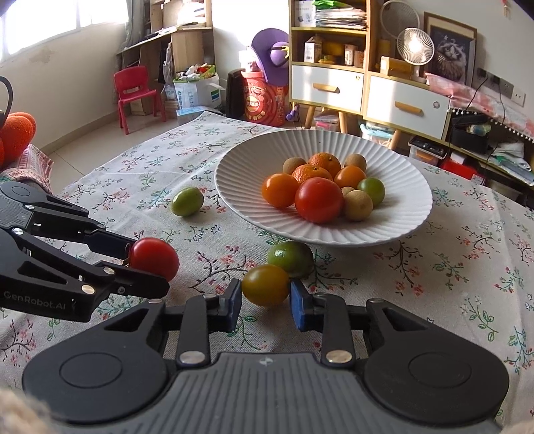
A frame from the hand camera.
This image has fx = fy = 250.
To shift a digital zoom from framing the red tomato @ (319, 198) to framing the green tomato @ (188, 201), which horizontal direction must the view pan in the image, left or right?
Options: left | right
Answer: left
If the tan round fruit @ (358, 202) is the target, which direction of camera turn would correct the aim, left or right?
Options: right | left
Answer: right
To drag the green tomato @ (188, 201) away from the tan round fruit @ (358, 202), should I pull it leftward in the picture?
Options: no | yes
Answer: yes
